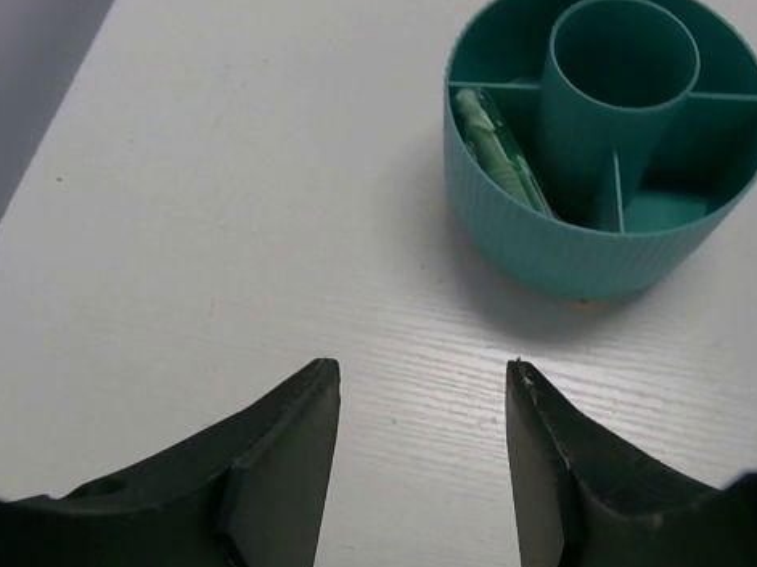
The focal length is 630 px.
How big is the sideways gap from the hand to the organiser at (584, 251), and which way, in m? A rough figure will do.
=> 0.06 metres to the right
